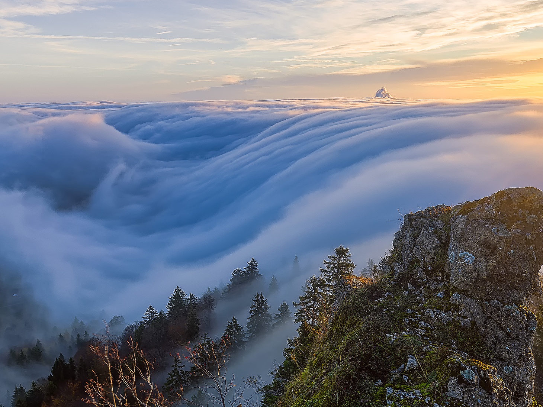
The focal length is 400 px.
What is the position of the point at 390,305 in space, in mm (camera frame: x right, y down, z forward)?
(4186, 3651, 13219)

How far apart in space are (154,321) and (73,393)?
27.0 metres

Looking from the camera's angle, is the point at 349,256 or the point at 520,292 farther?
the point at 349,256

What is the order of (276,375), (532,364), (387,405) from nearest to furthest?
(387,405) < (532,364) < (276,375)

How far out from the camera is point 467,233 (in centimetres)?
1316

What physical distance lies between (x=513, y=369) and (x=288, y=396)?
734 cm

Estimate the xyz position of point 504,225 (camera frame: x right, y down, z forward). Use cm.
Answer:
(809, 83, 1293)

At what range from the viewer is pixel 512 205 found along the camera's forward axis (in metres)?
13.2

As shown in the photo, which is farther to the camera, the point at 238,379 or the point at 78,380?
the point at 238,379

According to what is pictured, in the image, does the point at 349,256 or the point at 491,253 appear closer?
the point at 491,253

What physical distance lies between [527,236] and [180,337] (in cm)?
7076

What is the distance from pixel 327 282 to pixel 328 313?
13026mm

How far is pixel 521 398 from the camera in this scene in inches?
424

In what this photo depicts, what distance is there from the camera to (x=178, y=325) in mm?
77360

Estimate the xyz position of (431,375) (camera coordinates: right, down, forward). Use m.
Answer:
(4.25, 4.60, 9.66)

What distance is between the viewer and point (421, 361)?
10285 mm

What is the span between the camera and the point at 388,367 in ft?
34.5

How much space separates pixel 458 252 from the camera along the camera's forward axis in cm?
1309

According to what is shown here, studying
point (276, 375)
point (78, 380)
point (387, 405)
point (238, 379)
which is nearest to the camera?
point (387, 405)

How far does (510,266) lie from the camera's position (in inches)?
486

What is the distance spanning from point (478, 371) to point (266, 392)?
21412 millimetres

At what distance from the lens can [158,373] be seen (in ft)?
229

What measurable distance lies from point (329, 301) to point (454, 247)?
9283 millimetres
